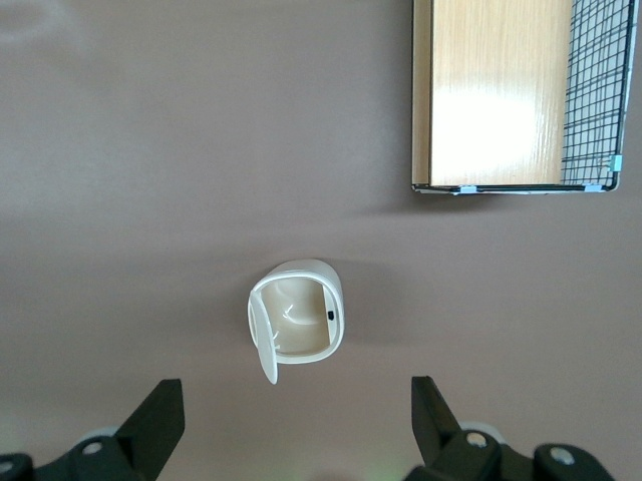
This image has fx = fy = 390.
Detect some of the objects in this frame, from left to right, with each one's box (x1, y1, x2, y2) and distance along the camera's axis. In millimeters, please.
- white plastic container: [248, 260, 344, 384]; 602 mm
- light wooden board: [413, 0, 572, 186]; 454 mm
- black wire basket: [413, 0, 639, 194]; 389 mm

